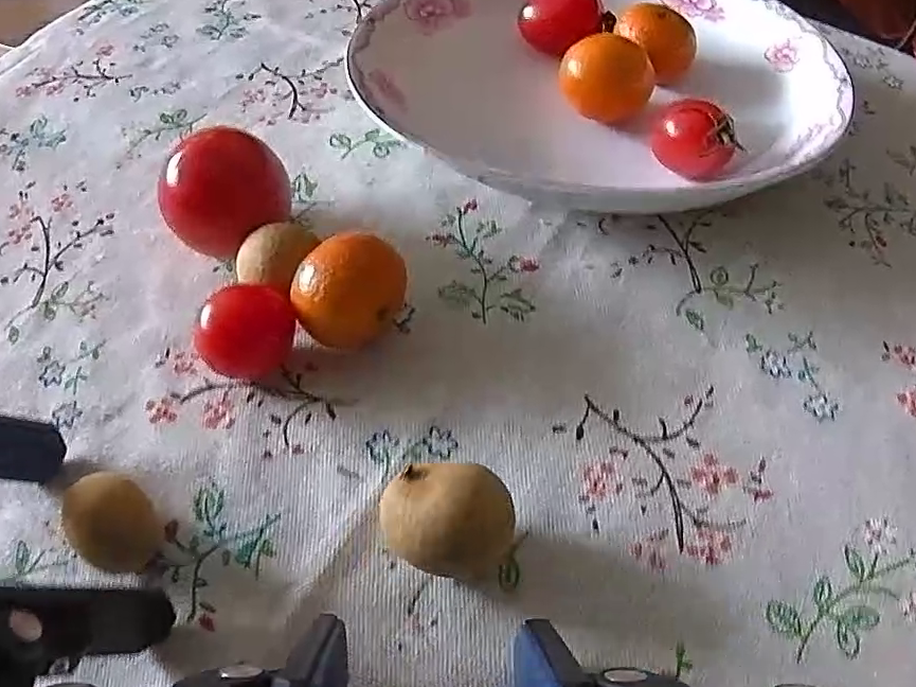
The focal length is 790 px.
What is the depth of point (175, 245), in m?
0.253
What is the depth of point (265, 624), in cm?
18.0
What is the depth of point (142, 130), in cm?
29.0
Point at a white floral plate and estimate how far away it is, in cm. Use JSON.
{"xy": [442, 64], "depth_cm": 28.0}
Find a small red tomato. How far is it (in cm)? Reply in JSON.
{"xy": [241, 336], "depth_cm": 20.5}
